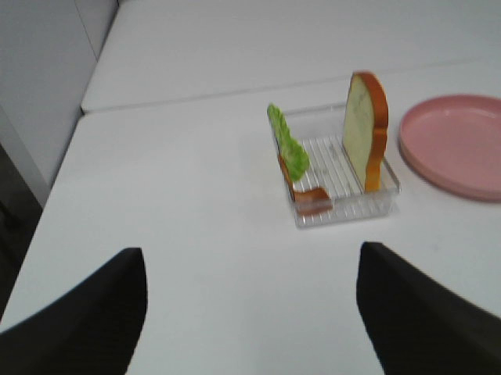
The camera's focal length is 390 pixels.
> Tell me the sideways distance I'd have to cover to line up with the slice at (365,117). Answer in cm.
15.1 cm right.
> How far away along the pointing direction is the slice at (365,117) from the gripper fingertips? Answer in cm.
37.1 cm.
